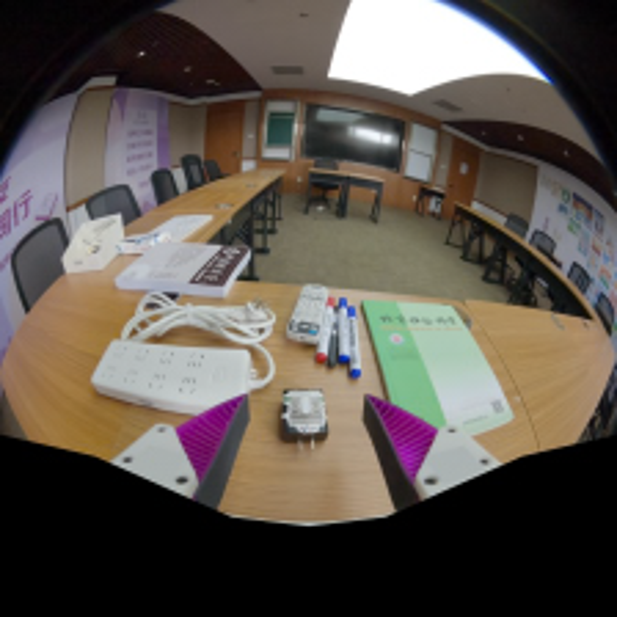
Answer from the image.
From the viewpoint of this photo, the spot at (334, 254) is 8.1 feet away.
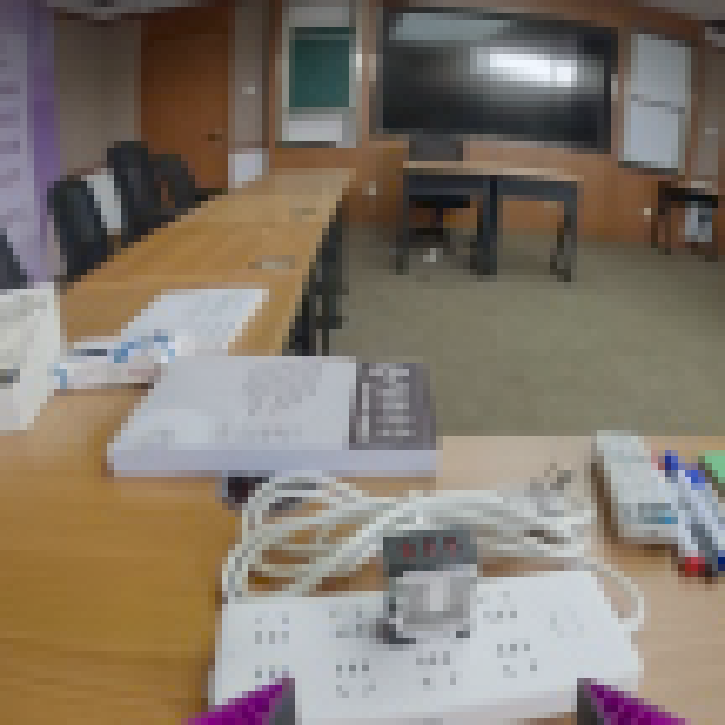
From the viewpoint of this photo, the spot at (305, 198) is 6.9 feet away.
